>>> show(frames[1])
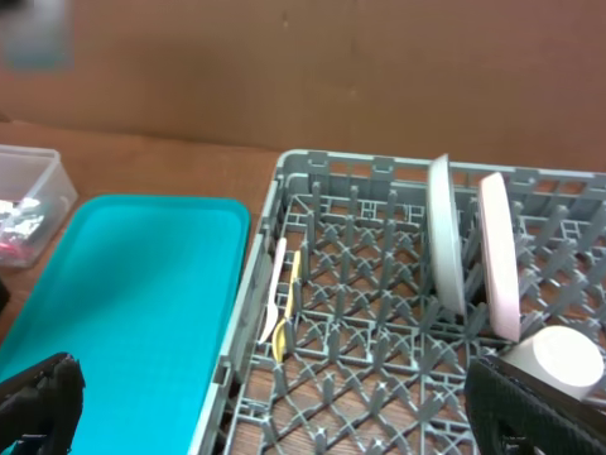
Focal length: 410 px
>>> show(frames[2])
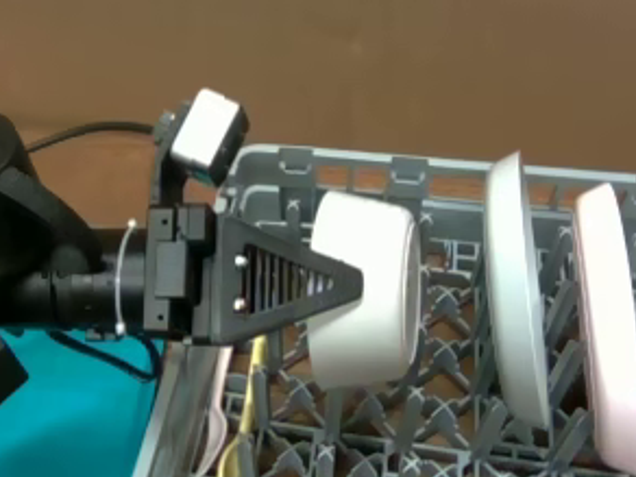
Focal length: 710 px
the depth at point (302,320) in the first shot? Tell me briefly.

It's 53.8 centimeters away.

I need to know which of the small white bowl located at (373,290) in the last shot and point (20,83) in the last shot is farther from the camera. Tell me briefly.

Point (20,83) in the last shot is further away.

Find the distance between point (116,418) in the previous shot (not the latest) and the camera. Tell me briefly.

That's 47.1 centimeters.

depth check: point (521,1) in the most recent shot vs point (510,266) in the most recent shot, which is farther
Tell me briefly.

Point (521,1) in the most recent shot, it's more distant.

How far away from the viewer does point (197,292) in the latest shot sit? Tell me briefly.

About 34.3 centimeters from the camera.

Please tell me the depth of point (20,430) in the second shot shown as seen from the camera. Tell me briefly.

Depth: 53.3 centimeters.

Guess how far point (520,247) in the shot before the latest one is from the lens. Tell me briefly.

Maybe 55.6 centimeters.

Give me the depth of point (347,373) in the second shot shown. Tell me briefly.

Estimated at 39.2 centimeters.

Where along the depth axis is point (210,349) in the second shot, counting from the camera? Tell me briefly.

Close to 53.3 centimeters.

